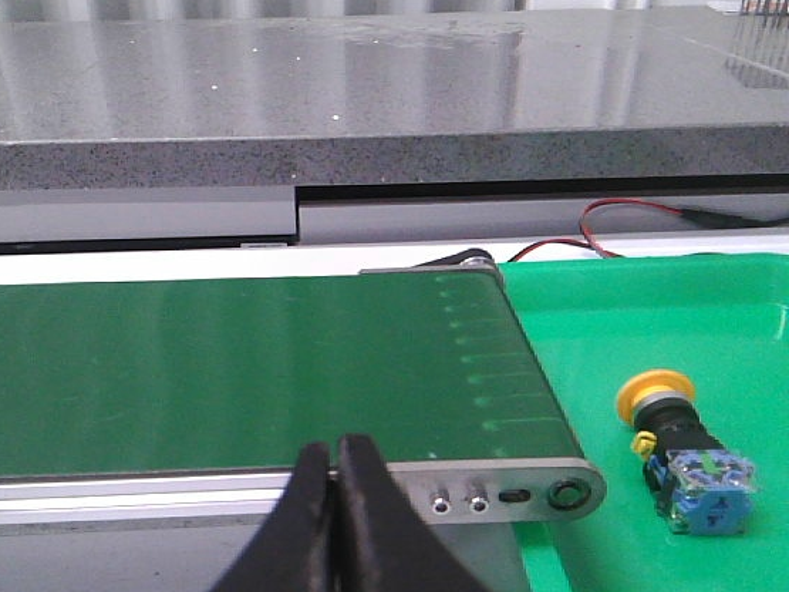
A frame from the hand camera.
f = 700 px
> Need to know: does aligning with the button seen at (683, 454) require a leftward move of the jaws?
Nope.
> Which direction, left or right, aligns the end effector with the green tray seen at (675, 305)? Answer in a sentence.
The side of the gripper that the green tray seen at (675, 305) is on is the right.
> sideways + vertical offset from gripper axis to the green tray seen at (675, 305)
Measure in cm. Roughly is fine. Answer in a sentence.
In the gripper frame, pointing the fingers straight at the green tray seen at (675, 305) calls for a shift of 22 cm to the right and 9 cm down.
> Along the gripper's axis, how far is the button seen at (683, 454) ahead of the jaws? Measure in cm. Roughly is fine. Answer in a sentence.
In the gripper's forward direction, the gap from the tips to the button seen at (683, 454) measures 17 cm.
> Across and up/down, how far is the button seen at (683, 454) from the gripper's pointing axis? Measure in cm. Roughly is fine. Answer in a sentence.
In gripper coordinates, pointing the fingers straight at the button seen at (683, 454) calls for a shift of 15 cm to the right and 10 cm down.
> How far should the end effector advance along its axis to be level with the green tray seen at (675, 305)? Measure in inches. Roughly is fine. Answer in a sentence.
Projected onto the approach axis, the distance from the fingertips to the green tray seen at (675, 305) comes to 13 in.
